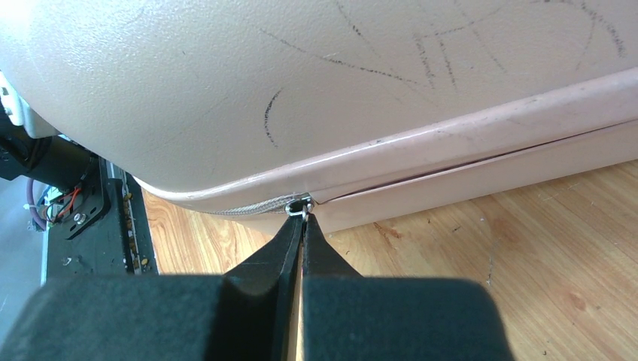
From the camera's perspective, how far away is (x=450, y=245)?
0.699 ft

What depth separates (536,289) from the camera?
0.600ft

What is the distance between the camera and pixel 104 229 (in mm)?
387

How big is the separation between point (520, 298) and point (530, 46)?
16.2 centimetres

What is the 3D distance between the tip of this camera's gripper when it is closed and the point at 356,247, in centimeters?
10.4

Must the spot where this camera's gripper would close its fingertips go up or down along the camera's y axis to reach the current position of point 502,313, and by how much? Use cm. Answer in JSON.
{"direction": "down", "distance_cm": 5.8}

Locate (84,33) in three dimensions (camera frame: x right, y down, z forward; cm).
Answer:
(-5.5, -3.5, 7.7)

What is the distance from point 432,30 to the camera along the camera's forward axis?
0.07 meters

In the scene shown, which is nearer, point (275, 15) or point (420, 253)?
point (275, 15)

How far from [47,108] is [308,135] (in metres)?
0.08

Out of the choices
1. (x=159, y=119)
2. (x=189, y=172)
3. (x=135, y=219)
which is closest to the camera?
(x=159, y=119)

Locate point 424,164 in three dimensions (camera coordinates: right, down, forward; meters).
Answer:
(0.037, -0.005, 0.111)

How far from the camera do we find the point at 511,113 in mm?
91

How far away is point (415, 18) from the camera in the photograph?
0.227 feet

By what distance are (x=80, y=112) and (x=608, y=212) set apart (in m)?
0.26

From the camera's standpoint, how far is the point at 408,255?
0.22 metres

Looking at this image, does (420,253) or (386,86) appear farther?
(420,253)

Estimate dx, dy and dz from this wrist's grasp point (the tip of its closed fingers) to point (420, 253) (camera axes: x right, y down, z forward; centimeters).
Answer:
(7.7, 3.1, 7.0)

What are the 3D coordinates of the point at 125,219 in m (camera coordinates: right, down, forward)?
(-0.232, 0.049, 0.392)

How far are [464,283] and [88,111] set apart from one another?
0.11 meters

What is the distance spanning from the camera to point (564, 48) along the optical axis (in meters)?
0.08

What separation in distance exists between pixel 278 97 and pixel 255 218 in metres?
0.08

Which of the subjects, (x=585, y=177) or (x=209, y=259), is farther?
(x=209, y=259)

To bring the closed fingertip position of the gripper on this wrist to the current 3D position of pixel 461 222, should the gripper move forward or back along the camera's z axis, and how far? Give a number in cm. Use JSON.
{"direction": "forward", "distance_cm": 6.7}

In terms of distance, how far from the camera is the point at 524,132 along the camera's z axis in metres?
0.10

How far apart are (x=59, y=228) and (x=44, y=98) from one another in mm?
428

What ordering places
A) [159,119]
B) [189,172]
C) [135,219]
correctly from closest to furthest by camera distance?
[159,119], [189,172], [135,219]
